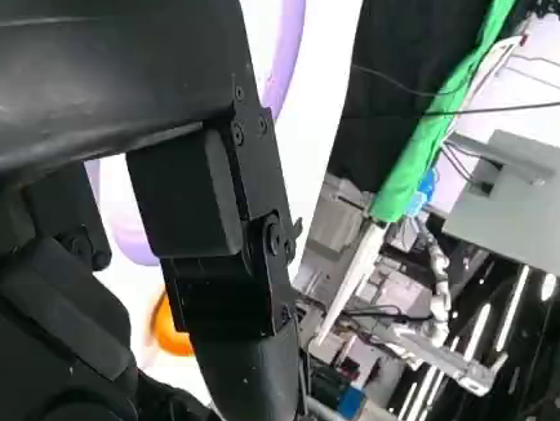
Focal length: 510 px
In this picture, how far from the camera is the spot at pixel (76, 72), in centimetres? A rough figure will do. 5 cm.
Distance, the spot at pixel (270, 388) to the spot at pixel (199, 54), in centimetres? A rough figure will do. 7 cm.
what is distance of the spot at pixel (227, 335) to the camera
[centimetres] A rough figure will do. 10 cm.
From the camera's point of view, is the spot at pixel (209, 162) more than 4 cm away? Yes.
